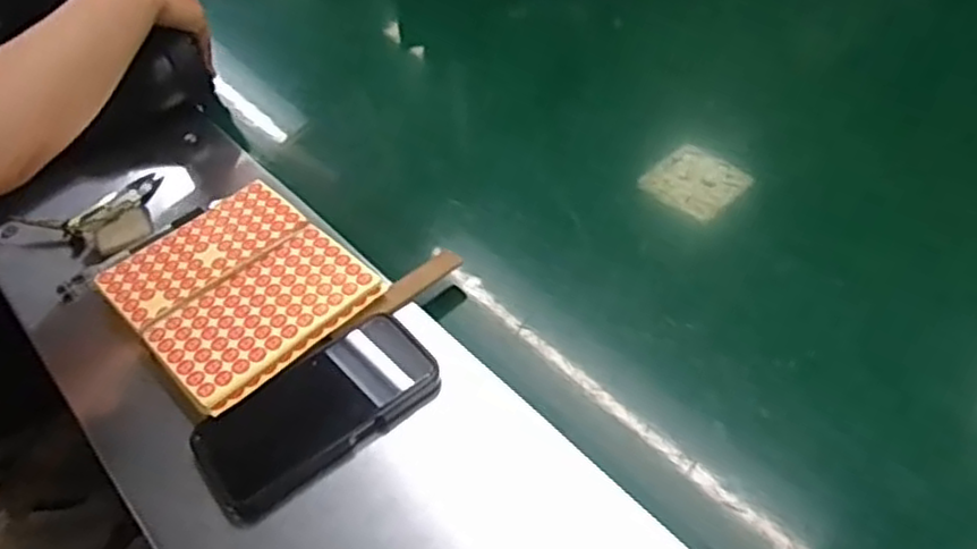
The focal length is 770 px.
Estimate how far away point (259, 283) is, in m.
0.595
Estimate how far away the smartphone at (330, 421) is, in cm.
54.0
